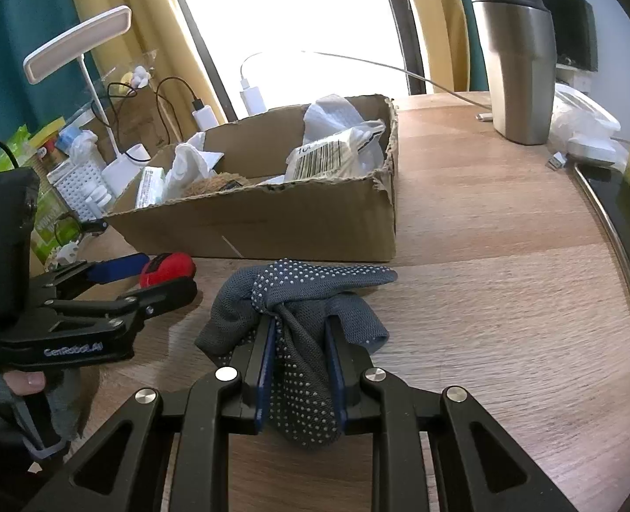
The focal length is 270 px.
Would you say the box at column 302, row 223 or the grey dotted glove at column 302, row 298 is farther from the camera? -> The box
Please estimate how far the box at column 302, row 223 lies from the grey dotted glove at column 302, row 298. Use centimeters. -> 5 centimeters
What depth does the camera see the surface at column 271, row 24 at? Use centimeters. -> 83 centimeters
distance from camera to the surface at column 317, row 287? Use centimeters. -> 12 centimeters
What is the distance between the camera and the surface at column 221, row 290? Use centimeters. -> 13 centimeters
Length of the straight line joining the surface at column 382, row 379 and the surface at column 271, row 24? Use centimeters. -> 129 centimeters
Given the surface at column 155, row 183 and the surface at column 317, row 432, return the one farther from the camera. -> The surface at column 155, row 183
